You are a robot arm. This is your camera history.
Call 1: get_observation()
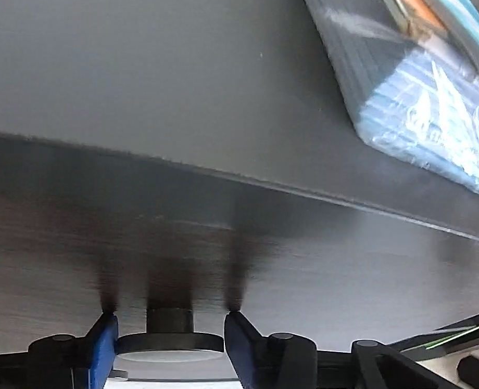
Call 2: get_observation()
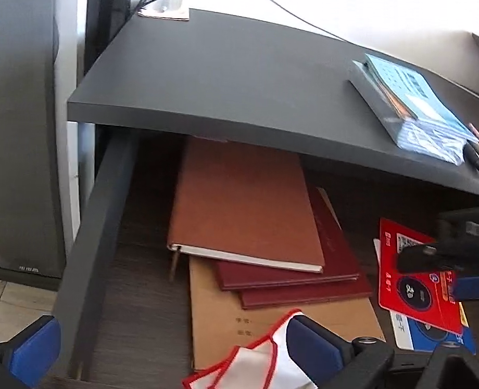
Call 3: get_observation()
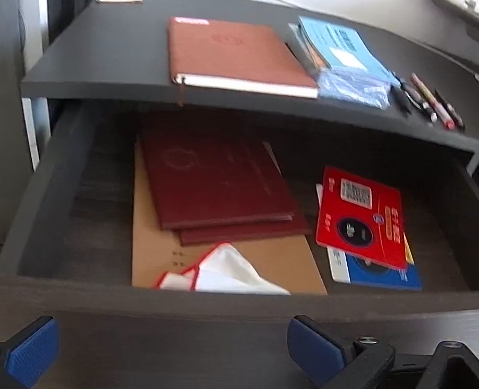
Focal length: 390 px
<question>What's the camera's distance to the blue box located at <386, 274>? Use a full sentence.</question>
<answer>In this image, the depth of the blue box located at <386, 274> is roughly 42.3 cm.</answer>
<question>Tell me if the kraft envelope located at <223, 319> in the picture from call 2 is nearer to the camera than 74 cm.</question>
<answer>yes</answer>
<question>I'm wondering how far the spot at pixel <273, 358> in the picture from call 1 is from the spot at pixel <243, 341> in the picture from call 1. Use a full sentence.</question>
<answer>The spot at pixel <243, 341> in the picture from call 1 and the spot at pixel <273, 358> in the picture from call 1 are 1.7 cm apart.</answer>
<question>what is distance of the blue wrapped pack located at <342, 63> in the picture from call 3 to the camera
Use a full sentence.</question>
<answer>From where the picture was taken, the blue wrapped pack located at <342, 63> in the picture from call 3 is about 40.1 cm away.</answer>
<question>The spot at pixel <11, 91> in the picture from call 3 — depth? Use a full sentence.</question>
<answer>The z-distance from the camera to the spot at pixel <11, 91> in the picture from call 3 is 57.7 cm.</answer>
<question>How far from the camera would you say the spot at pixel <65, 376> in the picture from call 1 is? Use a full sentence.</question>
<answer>Judging by eye, the spot at pixel <65, 376> in the picture from call 1 is 7.2 cm from the camera.</answer>
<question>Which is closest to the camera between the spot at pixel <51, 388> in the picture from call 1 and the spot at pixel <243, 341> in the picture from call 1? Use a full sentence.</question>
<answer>Of the spot at pixel <51, 388> in the picture from call 1 and the spot at pixel <243, 341> in the picture from call 1, the camera is closer to the spot at pixel <51, 388> in the picture from call 1.</answer>
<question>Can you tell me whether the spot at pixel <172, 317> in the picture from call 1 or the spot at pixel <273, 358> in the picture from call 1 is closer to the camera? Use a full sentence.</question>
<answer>Out of the spot at pixel <172, 317> in the picture from call 1 and the spot at pixel <273, 358> in the picture from call 1, closest to the camera is the spot at pixel <273, 358> in the picture from call 1.</answer>
